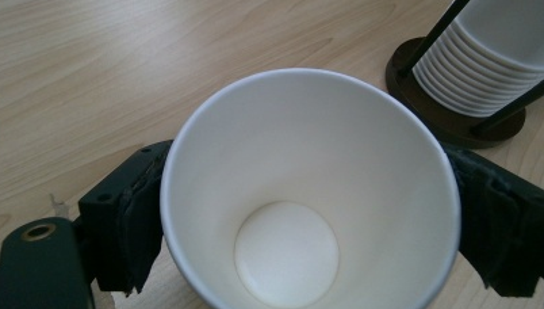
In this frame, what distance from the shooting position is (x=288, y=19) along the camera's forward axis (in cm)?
25.6

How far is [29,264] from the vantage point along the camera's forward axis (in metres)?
0.053

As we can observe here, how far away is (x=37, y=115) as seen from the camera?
0.174 m

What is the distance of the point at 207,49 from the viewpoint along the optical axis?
0.223m

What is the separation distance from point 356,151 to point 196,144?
5.3cm

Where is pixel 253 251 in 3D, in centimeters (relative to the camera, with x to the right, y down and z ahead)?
(-0.8, 4.0, 12.2)

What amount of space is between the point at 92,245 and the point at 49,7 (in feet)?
0.794

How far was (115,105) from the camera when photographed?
18.6 cm

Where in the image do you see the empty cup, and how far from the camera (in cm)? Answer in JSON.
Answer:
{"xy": [301, 157], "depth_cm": 11.0}

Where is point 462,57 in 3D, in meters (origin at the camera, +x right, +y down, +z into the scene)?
(0.119, -0.061, 0.183)

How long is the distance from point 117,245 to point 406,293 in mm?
68

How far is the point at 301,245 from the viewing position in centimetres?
12.3

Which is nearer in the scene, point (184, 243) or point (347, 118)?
point (184, 243)

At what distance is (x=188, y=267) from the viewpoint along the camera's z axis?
0.063 meters

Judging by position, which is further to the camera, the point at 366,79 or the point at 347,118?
the point at 366,79

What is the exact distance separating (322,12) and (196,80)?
14.1 centimetres

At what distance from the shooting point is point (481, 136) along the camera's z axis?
0.203 metres

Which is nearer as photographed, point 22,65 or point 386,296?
point 386,296
